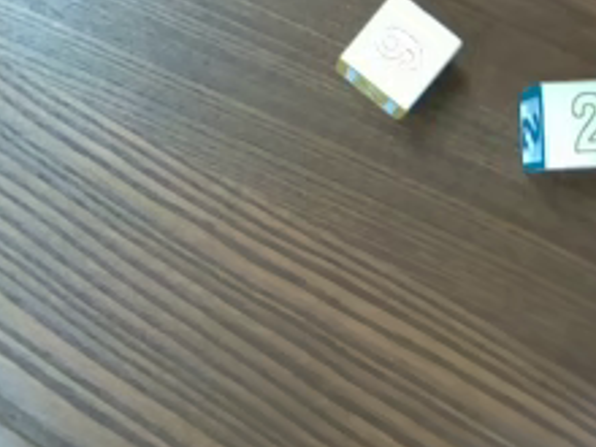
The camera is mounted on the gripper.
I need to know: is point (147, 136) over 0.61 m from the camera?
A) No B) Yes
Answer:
A) No
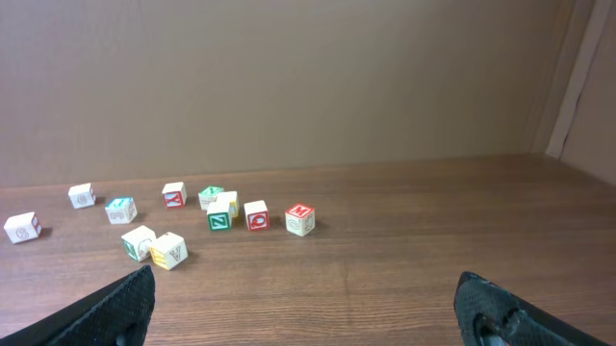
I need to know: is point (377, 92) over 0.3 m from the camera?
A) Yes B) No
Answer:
A) Yes
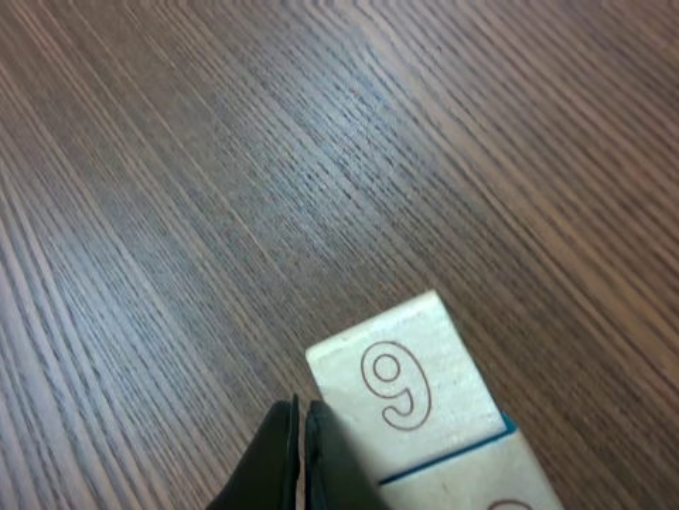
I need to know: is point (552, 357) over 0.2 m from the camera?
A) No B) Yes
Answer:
A) No
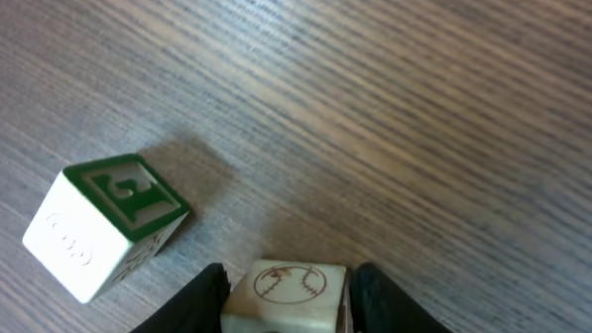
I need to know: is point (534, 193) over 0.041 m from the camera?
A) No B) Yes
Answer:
B) Yes
